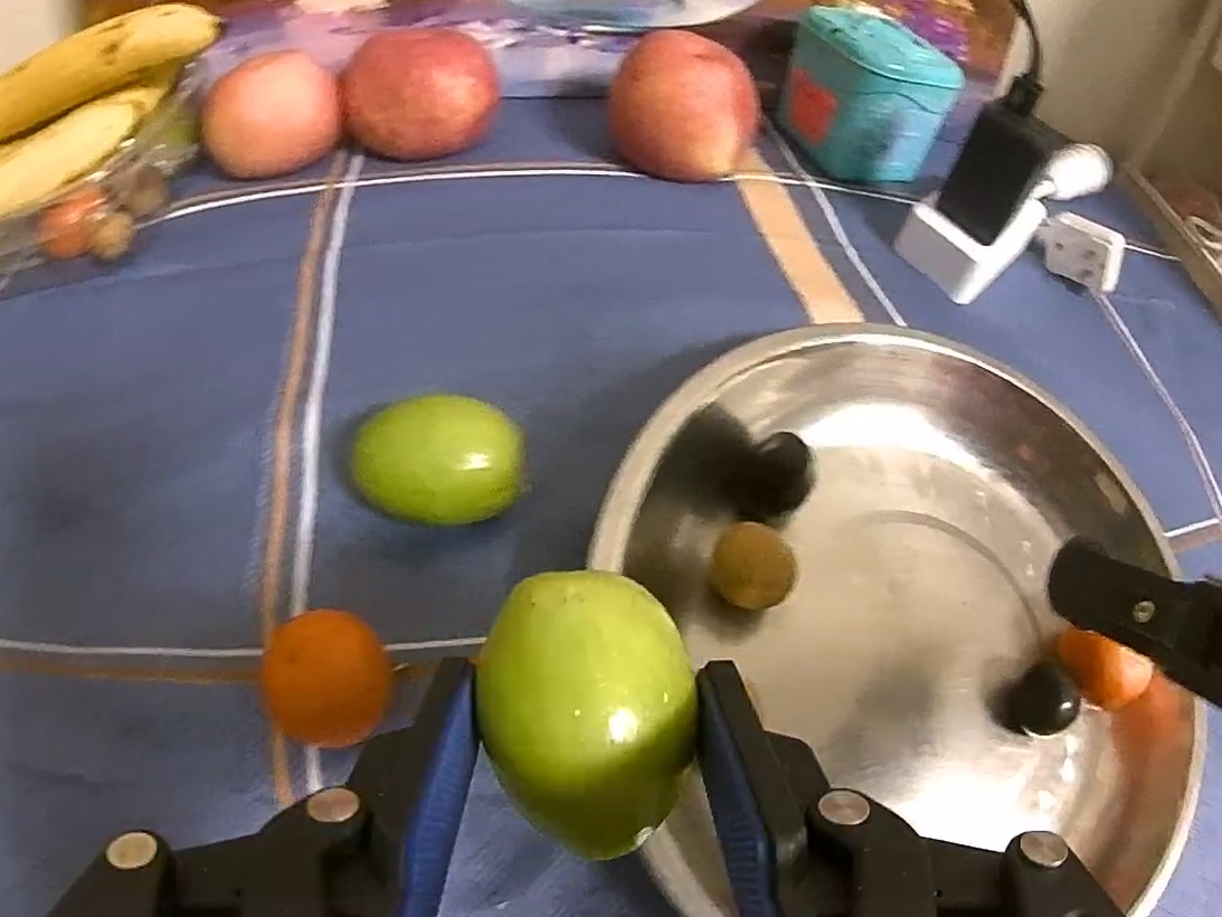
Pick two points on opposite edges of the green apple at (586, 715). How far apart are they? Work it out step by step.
True span ≈ 3.5 cm
Opposite edges: (476, 715), (697, 715)
Span in pixels = 697 − 476 = 221 px
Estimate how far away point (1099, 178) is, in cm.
36.7
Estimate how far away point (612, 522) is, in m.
0.178
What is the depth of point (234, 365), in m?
0.231
